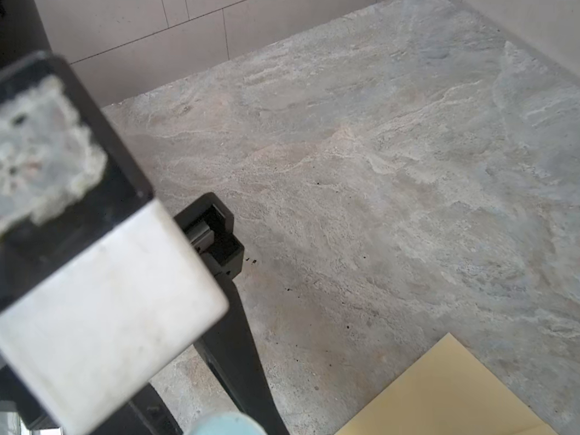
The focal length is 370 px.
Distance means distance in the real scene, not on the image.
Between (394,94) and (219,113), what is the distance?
256 mm

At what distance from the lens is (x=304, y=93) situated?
590 millimetres

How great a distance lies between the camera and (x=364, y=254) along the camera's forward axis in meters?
0.432

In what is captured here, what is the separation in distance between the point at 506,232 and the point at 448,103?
202 millimetres

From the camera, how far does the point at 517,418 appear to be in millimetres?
342

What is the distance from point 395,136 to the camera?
1.769ft

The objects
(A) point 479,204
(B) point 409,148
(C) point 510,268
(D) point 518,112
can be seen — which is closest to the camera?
(C) point 510,268

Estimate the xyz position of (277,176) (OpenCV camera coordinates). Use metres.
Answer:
(-0.022, -0.047, 0.495)

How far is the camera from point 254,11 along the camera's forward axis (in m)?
0.683

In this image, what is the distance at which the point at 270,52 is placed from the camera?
65.1 cm

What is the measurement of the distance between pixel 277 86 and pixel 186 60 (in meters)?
0.198

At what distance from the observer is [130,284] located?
0.210 feet

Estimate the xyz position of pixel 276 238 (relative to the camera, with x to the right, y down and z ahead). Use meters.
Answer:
(-0.020, 0.026, 0.440)

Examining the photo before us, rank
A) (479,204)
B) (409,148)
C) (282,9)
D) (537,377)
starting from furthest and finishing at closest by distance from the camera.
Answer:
(282,9) > (409,148) > (479,204) > (537,377)

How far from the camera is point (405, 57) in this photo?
63.7 centimetres

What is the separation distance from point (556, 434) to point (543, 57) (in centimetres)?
51.0

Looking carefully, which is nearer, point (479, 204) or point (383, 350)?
point (383, 350)

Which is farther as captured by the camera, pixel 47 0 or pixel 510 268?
pixel 47 0

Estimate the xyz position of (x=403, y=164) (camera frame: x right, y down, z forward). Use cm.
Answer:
(13.6, -5.9, 51.0)

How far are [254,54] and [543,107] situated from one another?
413 mm

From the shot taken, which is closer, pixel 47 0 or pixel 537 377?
pixel 537 377

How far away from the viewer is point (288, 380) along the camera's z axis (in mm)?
349

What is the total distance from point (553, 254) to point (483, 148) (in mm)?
149
